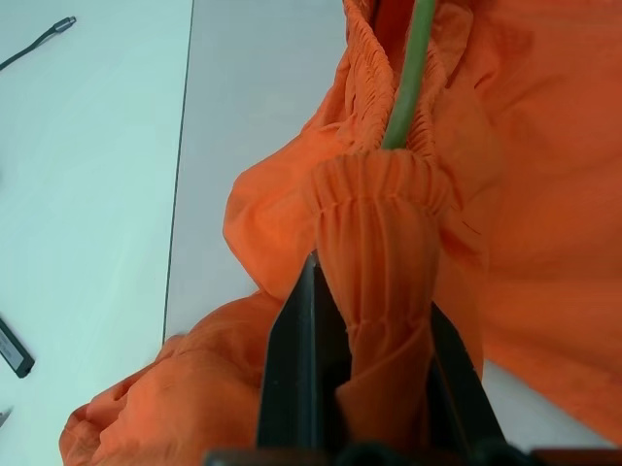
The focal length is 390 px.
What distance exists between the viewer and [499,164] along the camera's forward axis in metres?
0.188

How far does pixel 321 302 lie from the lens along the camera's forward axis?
0.214 feet

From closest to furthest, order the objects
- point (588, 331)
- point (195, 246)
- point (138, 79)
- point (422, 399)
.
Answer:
1. point (422, 399)
2. point (588, 331)
3. point (195, 246)
4. point (138, 79)

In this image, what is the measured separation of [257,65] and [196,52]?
0.074 m

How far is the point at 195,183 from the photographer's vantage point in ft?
1.004

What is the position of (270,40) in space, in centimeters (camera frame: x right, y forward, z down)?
(-3.4, 31.9, -16.3)

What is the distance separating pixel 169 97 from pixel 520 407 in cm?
35.3

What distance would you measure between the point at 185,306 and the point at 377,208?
244 millimetres

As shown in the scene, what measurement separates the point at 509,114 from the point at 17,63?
0.565m

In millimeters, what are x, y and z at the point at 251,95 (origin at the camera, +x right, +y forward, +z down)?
(-48, 310, -112)

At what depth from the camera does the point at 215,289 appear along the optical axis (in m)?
0.271

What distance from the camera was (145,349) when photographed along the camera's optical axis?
28.0cm

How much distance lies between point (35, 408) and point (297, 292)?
350 millimetres

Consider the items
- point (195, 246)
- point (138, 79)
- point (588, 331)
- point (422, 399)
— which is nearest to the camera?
point (422, 399)

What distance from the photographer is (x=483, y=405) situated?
6.1 centimetres

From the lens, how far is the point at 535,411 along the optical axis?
18.4 centimetres

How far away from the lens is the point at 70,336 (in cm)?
31.3

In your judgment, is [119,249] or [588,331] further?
[119,249]

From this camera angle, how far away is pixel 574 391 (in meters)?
0.157

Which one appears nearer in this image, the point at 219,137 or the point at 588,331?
the point at 588,331

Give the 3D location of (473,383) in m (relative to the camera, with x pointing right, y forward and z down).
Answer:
(0.027, 0.064, 0.025)

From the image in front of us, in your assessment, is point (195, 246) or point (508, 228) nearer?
point (508, 228)

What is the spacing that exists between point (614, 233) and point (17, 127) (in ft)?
1.816
